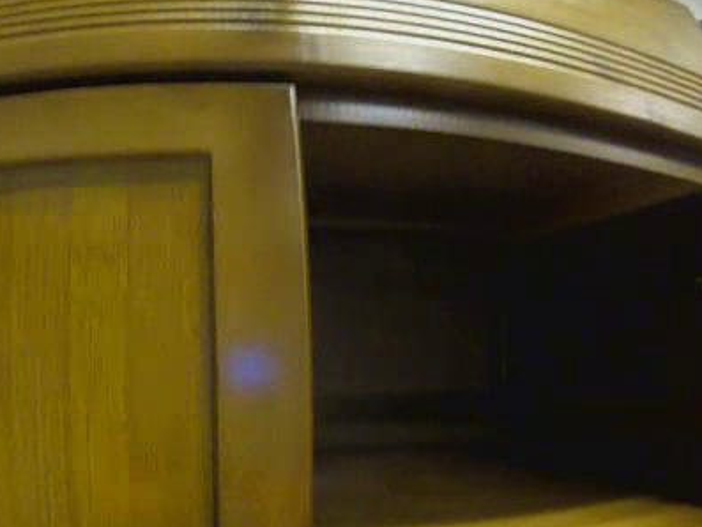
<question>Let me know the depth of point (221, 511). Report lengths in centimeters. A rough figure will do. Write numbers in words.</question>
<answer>eighteen centimetres</answer>
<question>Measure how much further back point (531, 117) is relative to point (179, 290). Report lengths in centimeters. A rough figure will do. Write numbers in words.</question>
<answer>seven centimetres</answer>
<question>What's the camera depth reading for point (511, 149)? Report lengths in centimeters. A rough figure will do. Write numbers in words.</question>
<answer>twenty-seven centimetres</answer>
